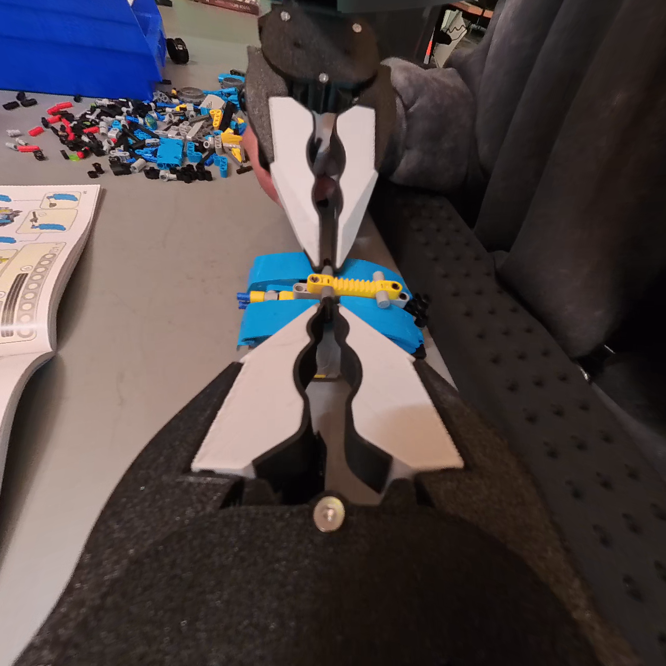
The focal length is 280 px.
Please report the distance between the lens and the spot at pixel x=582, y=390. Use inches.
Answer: 7.9 inches
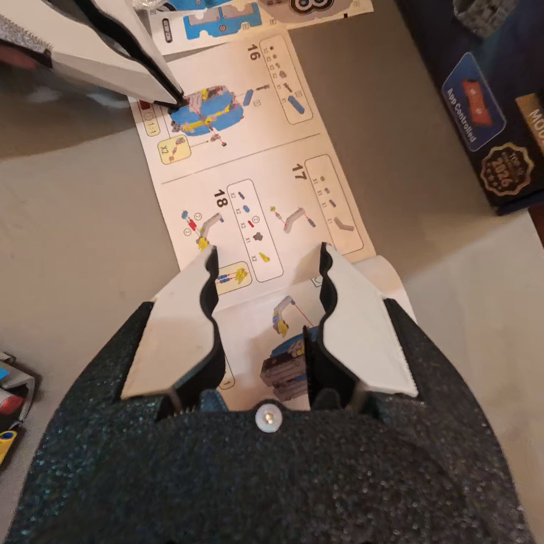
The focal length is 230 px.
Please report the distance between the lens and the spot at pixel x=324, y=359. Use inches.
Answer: 2.8 inches
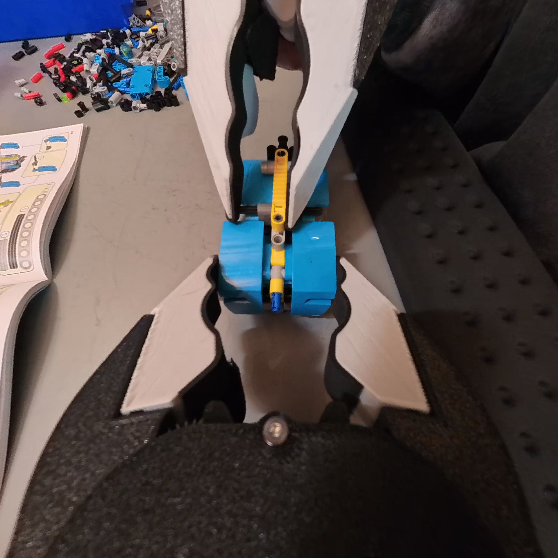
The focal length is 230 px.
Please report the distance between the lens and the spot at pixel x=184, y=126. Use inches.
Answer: 10.0 inches
